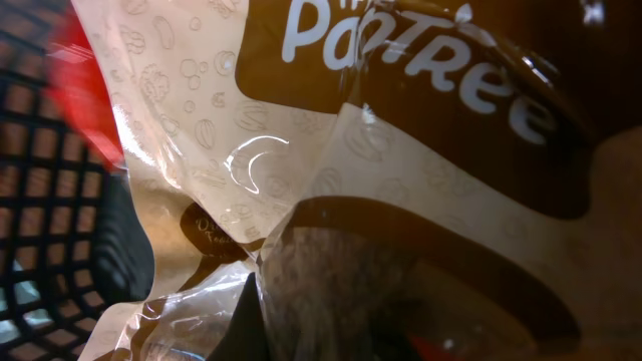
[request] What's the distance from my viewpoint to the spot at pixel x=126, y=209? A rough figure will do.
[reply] 34 centimetres
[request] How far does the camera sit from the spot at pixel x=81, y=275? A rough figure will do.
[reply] 32 centimetres
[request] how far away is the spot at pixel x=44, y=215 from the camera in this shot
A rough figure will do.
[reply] 29 centimetres
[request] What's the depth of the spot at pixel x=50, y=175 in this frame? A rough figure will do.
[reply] 29 centimetres
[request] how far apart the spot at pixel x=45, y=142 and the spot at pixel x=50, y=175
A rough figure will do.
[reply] 3 centimetres
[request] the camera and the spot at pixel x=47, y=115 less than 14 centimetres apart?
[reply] no
